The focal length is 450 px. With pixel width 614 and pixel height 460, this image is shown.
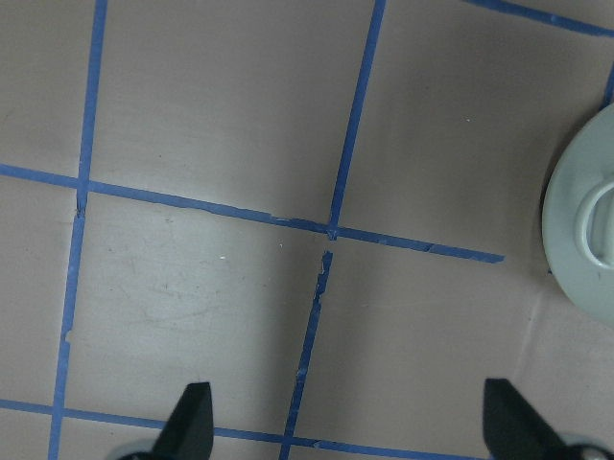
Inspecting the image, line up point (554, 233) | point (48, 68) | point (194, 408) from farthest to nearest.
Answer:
1. point (554, 233)
2. point (48, 68)
3. point (194, 408)

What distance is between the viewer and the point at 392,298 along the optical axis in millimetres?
473

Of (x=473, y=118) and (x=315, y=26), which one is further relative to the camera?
(x=473, y=118)

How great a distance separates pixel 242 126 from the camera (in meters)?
0.414

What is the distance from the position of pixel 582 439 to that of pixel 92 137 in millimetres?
640

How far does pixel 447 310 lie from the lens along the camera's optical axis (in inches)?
18.97

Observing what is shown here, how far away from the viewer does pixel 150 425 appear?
48.6 cm

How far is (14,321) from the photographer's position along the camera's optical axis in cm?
44.5

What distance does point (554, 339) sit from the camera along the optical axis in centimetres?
50.3

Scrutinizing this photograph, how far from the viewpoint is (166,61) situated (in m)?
0.394

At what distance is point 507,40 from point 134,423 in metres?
0.541

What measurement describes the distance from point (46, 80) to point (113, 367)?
0.286 m

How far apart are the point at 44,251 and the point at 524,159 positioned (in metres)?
0.477

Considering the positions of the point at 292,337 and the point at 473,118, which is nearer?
the point at 473,118

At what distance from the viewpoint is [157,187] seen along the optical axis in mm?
422

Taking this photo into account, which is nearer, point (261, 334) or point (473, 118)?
point (473, 118)

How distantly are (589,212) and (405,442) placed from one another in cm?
32.0

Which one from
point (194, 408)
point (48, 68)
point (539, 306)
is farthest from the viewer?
point (539, 306)

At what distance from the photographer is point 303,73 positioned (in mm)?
406

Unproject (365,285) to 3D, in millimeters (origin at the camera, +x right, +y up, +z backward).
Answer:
(52, -56, -466)

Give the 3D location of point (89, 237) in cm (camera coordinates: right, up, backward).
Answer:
(-21.6, -0.6, -42.9)

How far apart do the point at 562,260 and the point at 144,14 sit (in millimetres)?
456

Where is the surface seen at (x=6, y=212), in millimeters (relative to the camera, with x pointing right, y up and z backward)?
(-288, 17, -416)
